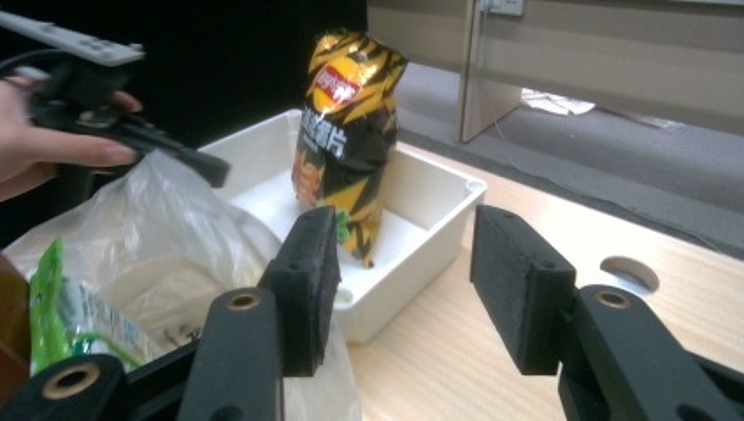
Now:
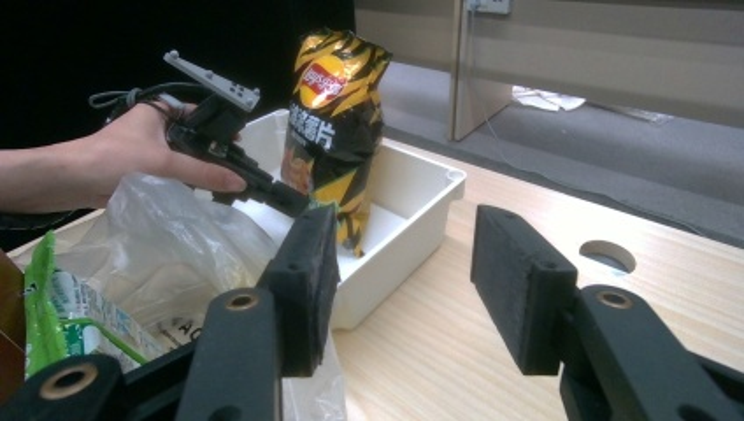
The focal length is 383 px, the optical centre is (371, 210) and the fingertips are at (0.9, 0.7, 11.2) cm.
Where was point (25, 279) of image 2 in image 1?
[30, 290]
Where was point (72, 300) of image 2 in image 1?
[80, 313]
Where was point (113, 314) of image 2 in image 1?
[120, 326]
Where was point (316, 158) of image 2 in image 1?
[327, 165]
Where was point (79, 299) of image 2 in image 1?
[87, 311]
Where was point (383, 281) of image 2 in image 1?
[397, 293]
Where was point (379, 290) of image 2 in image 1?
[393, 302]
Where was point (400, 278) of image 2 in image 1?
[415, 290]
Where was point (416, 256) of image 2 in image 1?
[431, 268]
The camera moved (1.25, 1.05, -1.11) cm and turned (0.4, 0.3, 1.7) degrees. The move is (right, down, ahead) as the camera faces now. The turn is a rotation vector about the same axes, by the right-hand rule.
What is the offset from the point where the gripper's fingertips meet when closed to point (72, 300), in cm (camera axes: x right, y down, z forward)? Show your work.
Match in image 1: (80, 313)
Lens distortion: small
With the camera's turn undone = (80, 313) rotated by (-0.4, -0.3, -1.7) degrees = (79, 325)
Disparity in y = 325 - 300 = 25 px
Pixels from centre = 325 - 210 = 115 px
Depth = (focal length * move down - pixels from centre * move ahead) / disparity = (383 * 1.05 - 115 * (-1.11)) / 25 = (402.15 - (-127.65)) / 25 = 529.8 / 25 = 21.2 cm
Right of the camera ≈ -16.7 cm
Down from the camera ≈ 5.0 cm
Offset = (right, down, depth) - fingertips = (-16.7, 5.0, 21.2) - (0.9, 0.7, 11.2) = (-17.6, 4.3, 10.0) cm
Between the fingers? no
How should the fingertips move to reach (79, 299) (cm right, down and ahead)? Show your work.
Match in image 1: (87, 311)
Lens distortion: small
With the camera's turn undone = (87, 311) rotated by (-0.4, -0.3, -1.7) degrees = (87, 323)
Disparity in y = 323 - 299 = 24 px
Pixels from centre = 323 - 210 = 113 px
Depth = (focal length * move down - pixels from centre * move ahead) / disparity = (383 * 1.05 - 113 * (-1.11)) / 24 = (402.15 - (-125.43)) / 24 = 527.58 / 24 = 22.0 cm
Right of the camera = (x - centre x) * depth / focal length = (79 - 371) * 22.0 / 383 = -16.8 cm
Down from the camera = (y - centre y) * depth / focal length = (299 - 210) * 22.0 / 383 = 5.1 cm
Offset = (right, down, depth) - fingertips = (-16.8, 5.1, 22.0) - (0.9, 0.7, 11.2) = (-17.7, 4.4, 10.8) cm
Between the fingers? no
